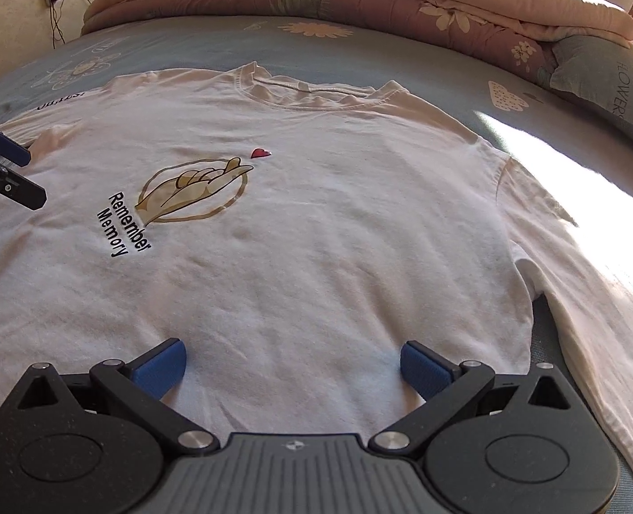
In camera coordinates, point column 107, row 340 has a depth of 5 inches.
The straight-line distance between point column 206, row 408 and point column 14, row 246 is 8 inches.
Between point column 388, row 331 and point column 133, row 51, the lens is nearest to point column 388, row 331.
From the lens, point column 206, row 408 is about 5 inches away.
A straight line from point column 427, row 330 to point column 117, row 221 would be 8 inches long.
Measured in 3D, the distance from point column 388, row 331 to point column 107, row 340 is 5 inches.
